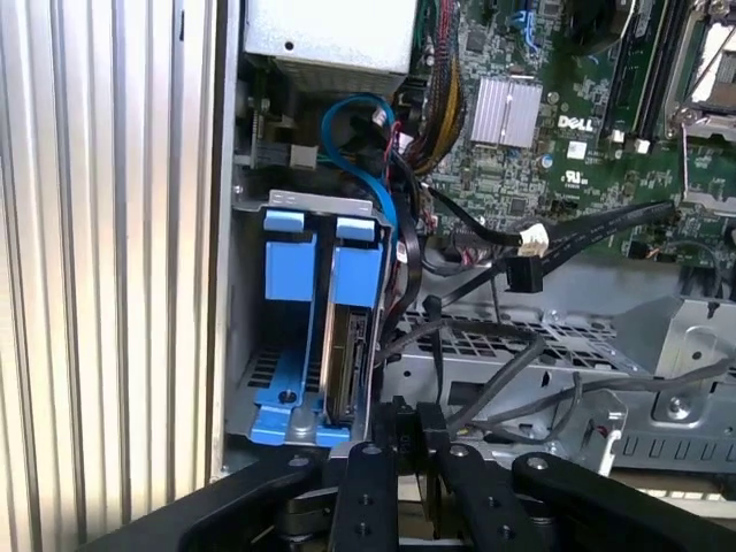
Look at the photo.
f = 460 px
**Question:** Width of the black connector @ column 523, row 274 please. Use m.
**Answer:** 0.014 meters

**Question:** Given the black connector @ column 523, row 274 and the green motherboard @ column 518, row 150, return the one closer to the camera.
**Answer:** the black connector

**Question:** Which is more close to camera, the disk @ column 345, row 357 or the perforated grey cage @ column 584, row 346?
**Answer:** the disk

